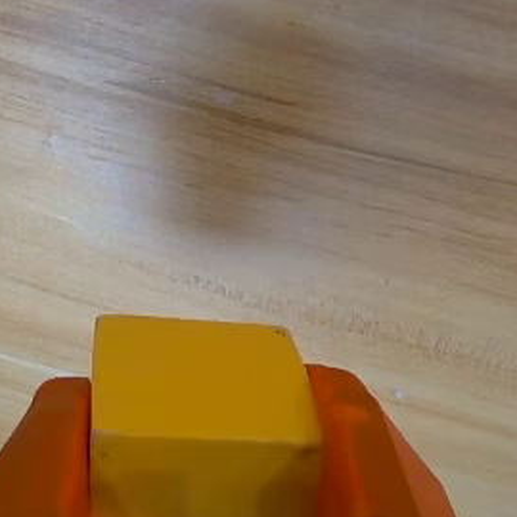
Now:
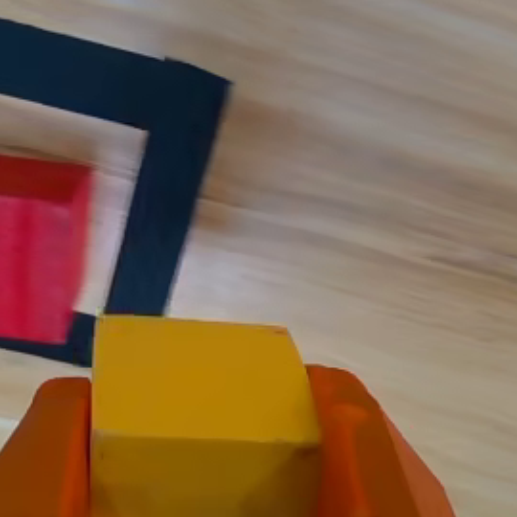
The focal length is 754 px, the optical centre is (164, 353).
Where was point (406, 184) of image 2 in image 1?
out of view
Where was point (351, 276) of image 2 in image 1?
[29, 106]
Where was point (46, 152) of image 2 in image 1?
out of view
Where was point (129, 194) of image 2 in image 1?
out of view
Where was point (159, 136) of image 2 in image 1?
out of view
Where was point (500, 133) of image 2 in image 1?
out of view
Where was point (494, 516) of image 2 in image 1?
hidden
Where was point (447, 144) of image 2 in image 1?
out of view
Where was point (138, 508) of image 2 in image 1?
moved
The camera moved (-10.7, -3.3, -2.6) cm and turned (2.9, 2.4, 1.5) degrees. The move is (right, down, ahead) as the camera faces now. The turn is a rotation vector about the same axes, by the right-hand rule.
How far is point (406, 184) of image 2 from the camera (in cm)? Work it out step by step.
Match in image 1: out of view, so can't triangulate
Depth ≈ 22.2 cm
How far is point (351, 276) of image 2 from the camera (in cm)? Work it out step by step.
Match in image 1: (29, 106)
Lens distortion: small
Without the rotation = (29, 106) rotated by (-2.9, -2.4, -1.5) degrees = (-7, 150)
Disparity in x = -7 − 351 = -358 px
Pixels from centre = -7 − 164 = -171 px
Depth = (focal length × move right − pixels from centre × move ahead) ÷ disparity = (754 × (-10.7) − (-171) × (-2.6)) ÷ (-358) = (-8067.8 − 444.6) ÷ (-358) = -8512.4 ÷ (-358) = 23.8 cm
